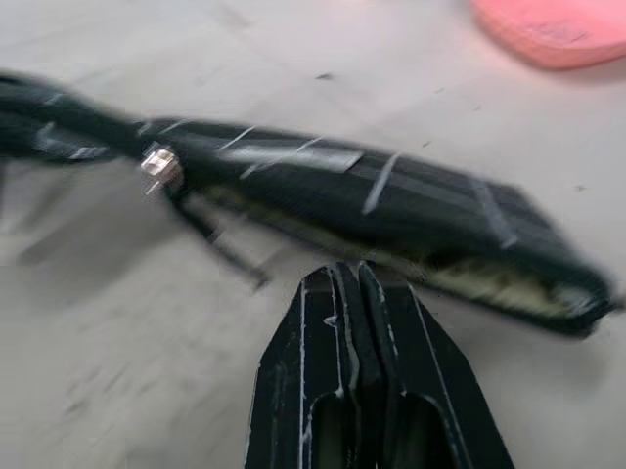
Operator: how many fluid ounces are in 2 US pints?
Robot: 2 US pints is 32 US fluid ounces.
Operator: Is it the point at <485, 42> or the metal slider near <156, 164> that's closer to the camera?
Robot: The closer one is the metal slider near <156, 164>.
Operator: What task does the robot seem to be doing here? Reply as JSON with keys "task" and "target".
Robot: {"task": "reaching toward a zipper, likely to pull it", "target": "zipper on a dark striped fabric pouch"}
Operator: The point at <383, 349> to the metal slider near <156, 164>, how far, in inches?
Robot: Around 3.4 in.
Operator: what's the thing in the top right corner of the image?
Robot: It's a pink object with a rounded edge, only partly in view, maybe a tray or dish.
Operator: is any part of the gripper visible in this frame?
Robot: Yes, its black jaws are.
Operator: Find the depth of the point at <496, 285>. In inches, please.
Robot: That's 4.3 in.
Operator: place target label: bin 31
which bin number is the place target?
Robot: Bin 31
